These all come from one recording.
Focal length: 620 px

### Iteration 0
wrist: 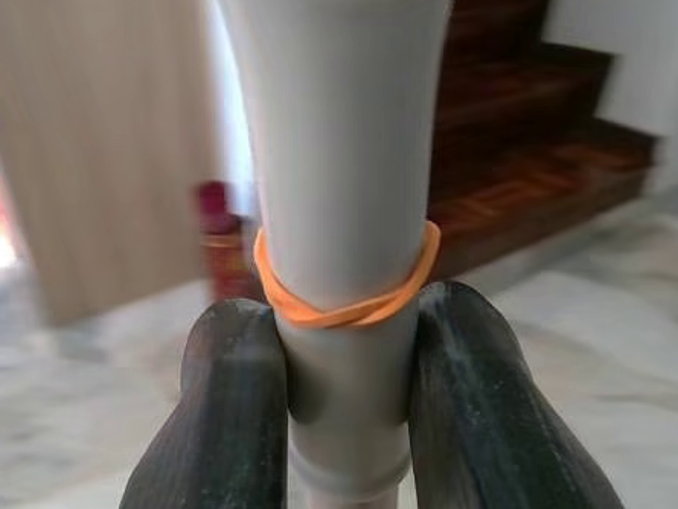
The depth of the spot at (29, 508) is 94.6cm.

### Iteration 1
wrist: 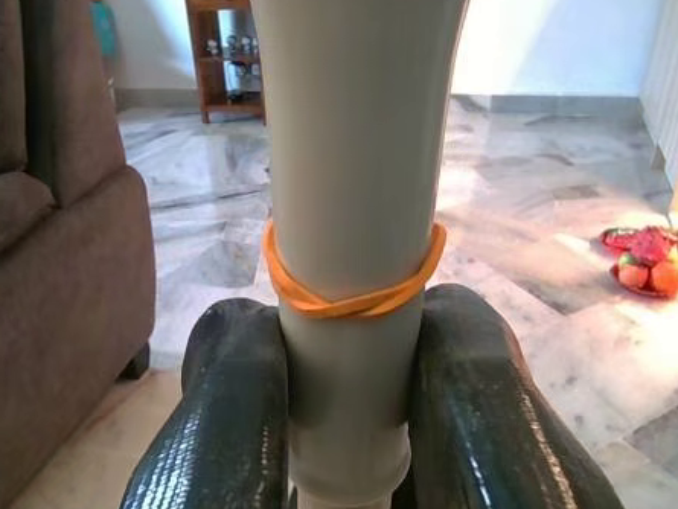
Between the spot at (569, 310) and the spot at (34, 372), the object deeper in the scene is the spot at (569, 310).
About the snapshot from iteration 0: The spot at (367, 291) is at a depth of 7.4cm.

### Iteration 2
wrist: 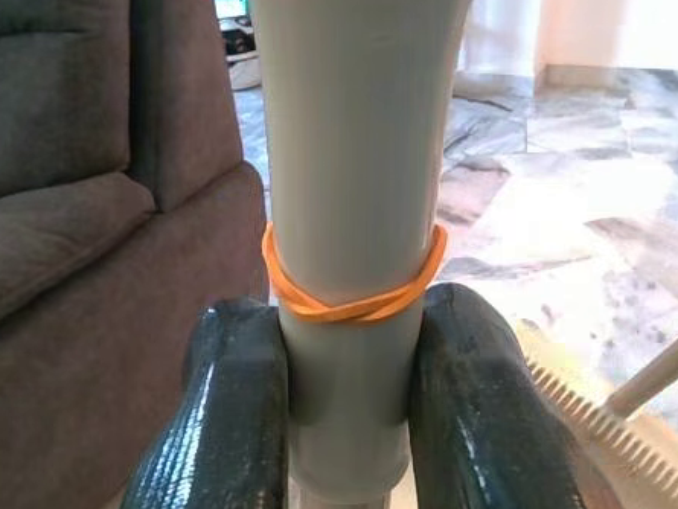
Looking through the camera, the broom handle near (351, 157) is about 6.7cm away.
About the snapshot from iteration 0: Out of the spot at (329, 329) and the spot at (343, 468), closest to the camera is the spot at (329, 329).
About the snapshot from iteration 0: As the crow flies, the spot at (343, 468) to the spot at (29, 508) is 105.1cm.
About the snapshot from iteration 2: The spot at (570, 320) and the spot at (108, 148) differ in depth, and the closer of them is the spot at (108, 148).
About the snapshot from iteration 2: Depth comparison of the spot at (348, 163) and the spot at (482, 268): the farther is the spot at (482, 268).
